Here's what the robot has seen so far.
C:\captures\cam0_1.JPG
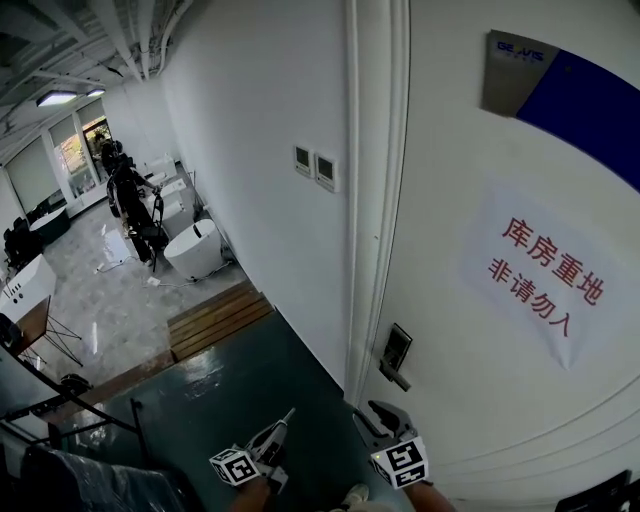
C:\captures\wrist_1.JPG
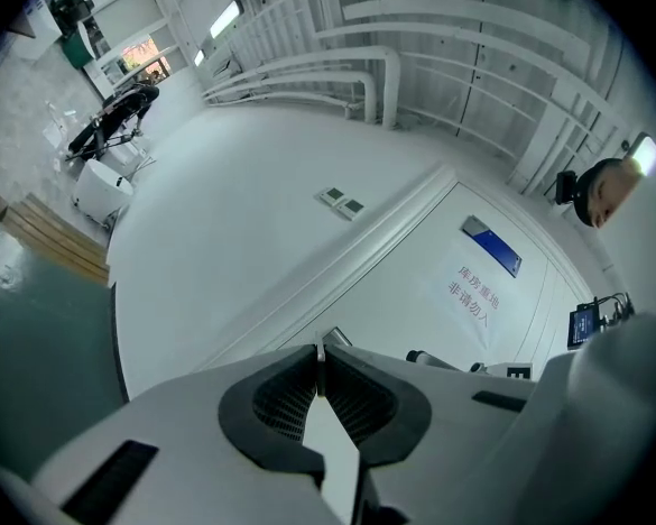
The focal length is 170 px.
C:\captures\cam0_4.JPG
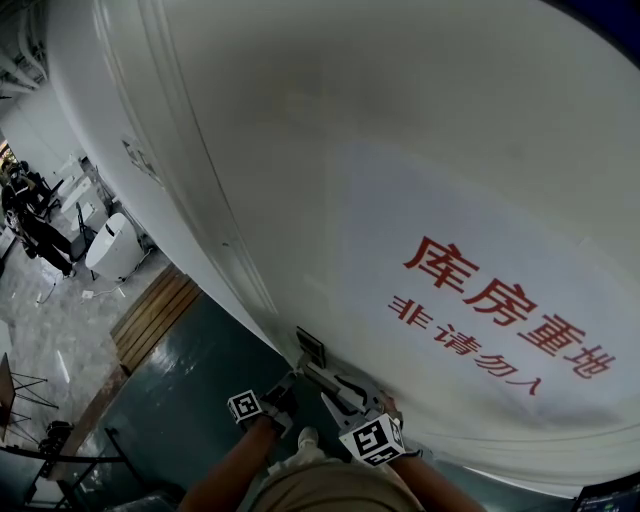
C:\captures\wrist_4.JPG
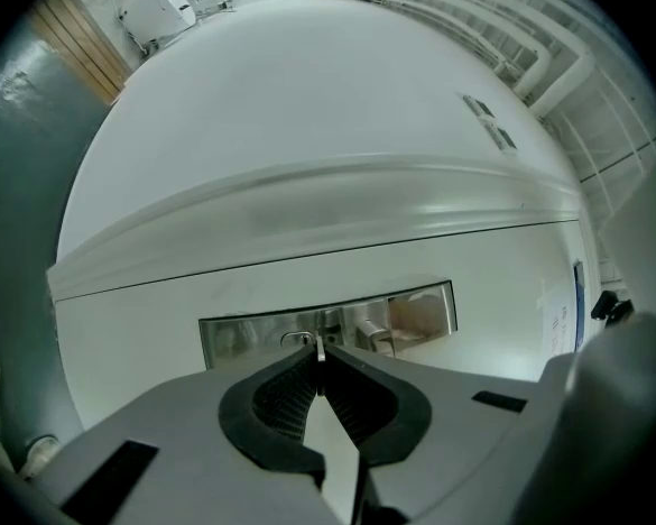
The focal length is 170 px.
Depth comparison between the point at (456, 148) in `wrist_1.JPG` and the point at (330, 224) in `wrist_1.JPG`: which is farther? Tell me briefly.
Probably the point at (456, 148) in `wrist_1.JPG`.
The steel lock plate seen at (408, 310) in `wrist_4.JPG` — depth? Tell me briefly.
Looks like 18.7 cm.
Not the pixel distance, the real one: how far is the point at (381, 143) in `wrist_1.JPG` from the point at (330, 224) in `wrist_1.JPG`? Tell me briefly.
Around 68.7 cm, point to point.
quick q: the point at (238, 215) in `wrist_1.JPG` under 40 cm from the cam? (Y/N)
N
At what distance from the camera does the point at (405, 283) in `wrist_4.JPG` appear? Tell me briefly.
It's 19.5 cm away.
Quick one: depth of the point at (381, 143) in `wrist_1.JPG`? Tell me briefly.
About 86.9 cm from the camera.
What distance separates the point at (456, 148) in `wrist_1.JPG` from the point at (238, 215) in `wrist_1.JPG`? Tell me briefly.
That's roughly 132.3 cm.
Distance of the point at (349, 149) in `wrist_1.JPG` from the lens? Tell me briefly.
Maybe 86.3 cm.
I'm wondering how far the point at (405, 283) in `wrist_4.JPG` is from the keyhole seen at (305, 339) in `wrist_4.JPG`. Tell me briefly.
13.3 cm or so.
